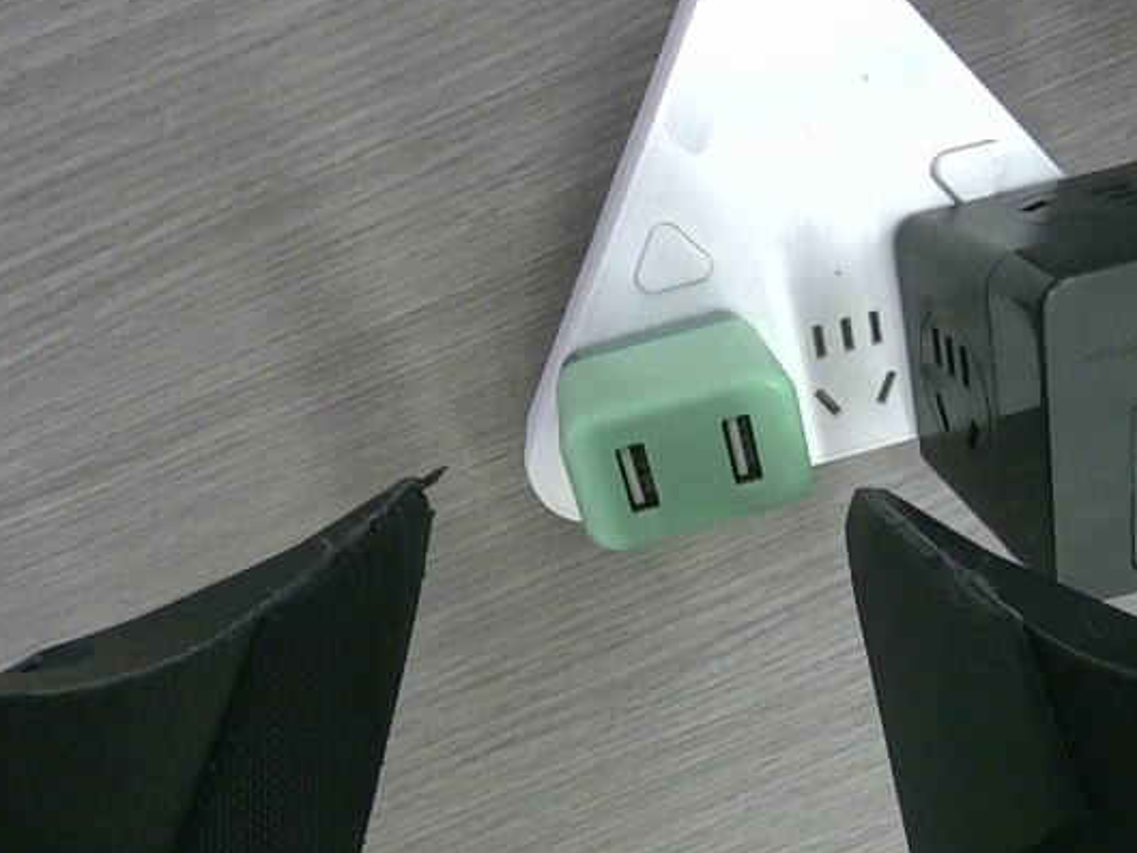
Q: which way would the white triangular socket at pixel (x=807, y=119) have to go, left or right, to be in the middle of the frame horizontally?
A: left
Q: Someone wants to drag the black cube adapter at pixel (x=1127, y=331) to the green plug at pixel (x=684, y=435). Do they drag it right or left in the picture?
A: left
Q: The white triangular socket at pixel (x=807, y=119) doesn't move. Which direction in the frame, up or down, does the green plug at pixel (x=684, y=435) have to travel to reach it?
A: up
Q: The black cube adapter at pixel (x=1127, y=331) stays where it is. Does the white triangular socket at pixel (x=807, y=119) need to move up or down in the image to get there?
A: down
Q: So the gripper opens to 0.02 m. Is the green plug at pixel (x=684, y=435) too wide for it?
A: yes
